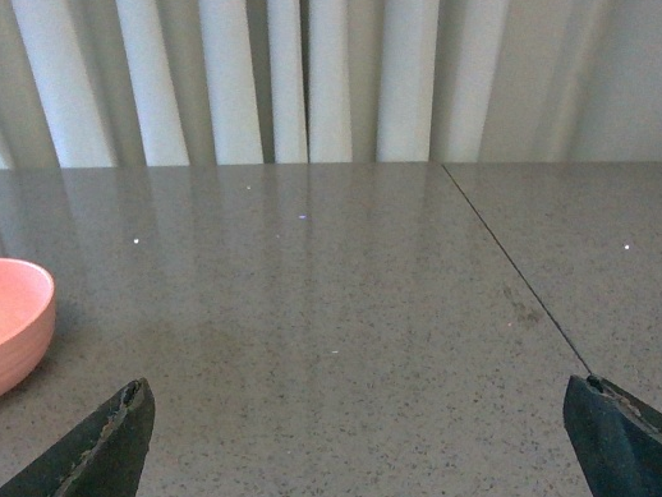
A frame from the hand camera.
Q: i need the depth for the point at (x=487, y=382)
Options: 220 mm | 328 mm
A: 328 mm
Q: What is the distance between the camera and the point at (x=516, y=133)?
Options: 746 mm | 340 mm
A: 746 mm
Q: I need to know: is the point at (x=150, y=23) nearer the camera than the point at (x=68, y=328) is?
Options: No | Yes
A: No
